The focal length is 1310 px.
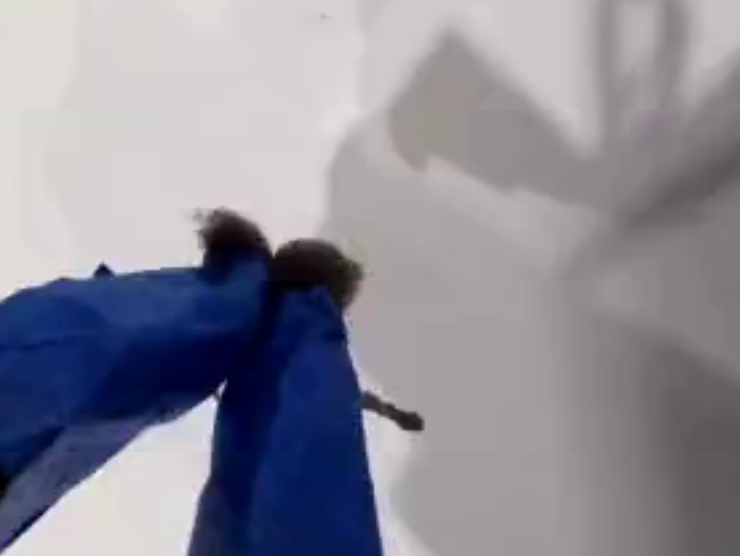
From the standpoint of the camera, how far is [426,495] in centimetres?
19.3

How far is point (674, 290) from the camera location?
0.507ft

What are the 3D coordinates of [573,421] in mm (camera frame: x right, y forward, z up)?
(26, 170, -18)

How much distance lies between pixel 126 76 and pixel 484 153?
0.239 feet

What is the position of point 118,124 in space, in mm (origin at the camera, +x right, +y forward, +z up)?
(-42, 218, 26)

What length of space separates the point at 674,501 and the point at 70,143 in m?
0.12

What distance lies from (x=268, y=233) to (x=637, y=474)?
0.07 metres

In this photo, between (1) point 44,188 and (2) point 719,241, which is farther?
(1) point 44,188

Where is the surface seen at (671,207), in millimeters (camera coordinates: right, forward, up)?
(33, 150, 8)

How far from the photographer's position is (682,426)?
0.16 m

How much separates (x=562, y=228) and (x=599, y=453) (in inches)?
1.16

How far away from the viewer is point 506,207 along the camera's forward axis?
0.17 metres

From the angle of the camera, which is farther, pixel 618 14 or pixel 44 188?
pixel 44 188

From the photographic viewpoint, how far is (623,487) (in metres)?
0.17

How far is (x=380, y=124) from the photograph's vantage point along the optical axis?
0.18m

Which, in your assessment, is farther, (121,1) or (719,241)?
(121,1)

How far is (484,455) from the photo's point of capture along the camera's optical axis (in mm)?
182

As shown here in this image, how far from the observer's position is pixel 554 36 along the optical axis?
0.15m

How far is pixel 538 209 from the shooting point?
165 mm

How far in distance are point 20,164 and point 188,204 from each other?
0.164 ft

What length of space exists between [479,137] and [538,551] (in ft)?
0.19
